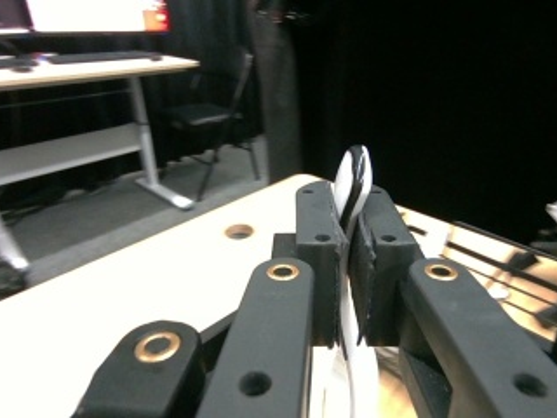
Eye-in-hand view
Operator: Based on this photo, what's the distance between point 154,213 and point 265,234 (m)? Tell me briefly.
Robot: Approximately 1.53 m.
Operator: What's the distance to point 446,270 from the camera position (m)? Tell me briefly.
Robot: Around 0.07 m.
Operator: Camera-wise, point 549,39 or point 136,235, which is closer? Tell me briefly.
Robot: That would be point 549,39.
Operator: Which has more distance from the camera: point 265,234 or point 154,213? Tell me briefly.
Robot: That's point 154,213.
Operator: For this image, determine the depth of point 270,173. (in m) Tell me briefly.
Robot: It's 1.77 m away.
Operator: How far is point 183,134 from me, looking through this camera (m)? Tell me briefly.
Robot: About 2.46 m from the camera.
